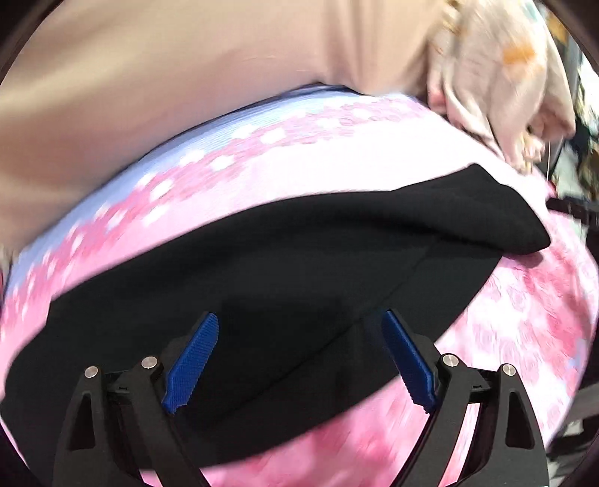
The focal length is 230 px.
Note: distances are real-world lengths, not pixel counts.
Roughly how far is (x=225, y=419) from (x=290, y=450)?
0.048 meters

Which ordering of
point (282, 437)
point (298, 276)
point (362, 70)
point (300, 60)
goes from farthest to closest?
point (362, 70) → point (300, 60) → point (298, 276) → point (282, 437)

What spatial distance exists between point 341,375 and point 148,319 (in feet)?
0.521

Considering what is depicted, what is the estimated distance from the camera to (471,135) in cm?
34.8

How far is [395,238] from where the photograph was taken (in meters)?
0.186

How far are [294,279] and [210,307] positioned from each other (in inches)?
2.66

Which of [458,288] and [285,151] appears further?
[285,151]

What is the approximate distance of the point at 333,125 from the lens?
348mm

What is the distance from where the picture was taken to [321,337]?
0.149 m

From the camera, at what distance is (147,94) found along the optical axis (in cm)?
21.9

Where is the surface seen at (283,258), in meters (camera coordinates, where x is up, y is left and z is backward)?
(-0.005, 0.013, -0.179)

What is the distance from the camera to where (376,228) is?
0.187 m

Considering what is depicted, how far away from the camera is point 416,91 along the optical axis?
44.1cm

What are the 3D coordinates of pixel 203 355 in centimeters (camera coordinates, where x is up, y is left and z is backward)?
(-4.6, 4.3, -8.8)

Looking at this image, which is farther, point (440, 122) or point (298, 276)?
point (440, 122)

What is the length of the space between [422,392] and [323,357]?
9.0cm

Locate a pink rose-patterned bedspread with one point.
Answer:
(524,322)

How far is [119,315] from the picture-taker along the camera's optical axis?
0.160m
